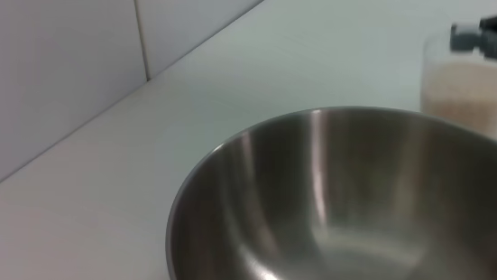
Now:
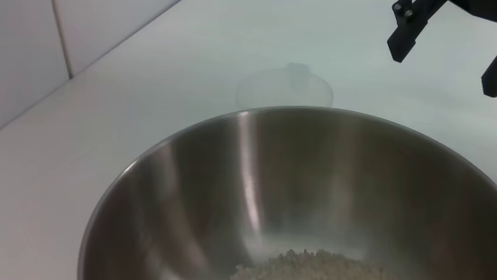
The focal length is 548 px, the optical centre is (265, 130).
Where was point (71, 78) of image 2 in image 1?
[148, 80]
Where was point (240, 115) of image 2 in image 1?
[312, 112]
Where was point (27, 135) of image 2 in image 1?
[111, 127]
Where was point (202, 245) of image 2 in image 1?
[273, 231]
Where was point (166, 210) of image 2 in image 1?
[243, 194]
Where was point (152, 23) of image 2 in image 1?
[223, 31]
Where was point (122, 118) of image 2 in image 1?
[196, 116]
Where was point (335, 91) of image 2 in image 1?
[399, 100]
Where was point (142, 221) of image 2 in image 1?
[223, 203]
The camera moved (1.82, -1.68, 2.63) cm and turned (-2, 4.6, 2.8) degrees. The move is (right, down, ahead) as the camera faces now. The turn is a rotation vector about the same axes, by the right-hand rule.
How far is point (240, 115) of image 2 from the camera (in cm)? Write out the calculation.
In image 1: (312, 112)
Lens distortion: small
Without the rotation = (312, 112) rotated by (2, -4.6, -2.8) degrees = (267, 92)
Parallax in x = 267 - 240 = 27 px
Pixels from centre = 267 - 265 = 2 px
Depth = (focal length * move right - pixels from centre * move ahead) / parallax = (548 * 1.82 - 2 * 2.63) / 27 = (997.36 - 5.26) / 27 = 992.1 / 27 = 36.7 cm
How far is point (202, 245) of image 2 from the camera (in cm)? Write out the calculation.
In image 1: (273, 231)
Lens distortion: small
Without the rotation = (273, 231) rotated by (2, -4.6, -2.8) degrees = (233, 212)
Parallax in y = 212 - 245 = -33 px
Pixels from centre = 212 - 130 = 82 px
Depth = (focal length * move down - pixels from centre * move ahead) / parallax = (548 * (-1.68) - 82 * 2.63) / (-33) = (-920.64 - 215.66) / (-33) = -1136.3 / (-33) = 34.4 cm
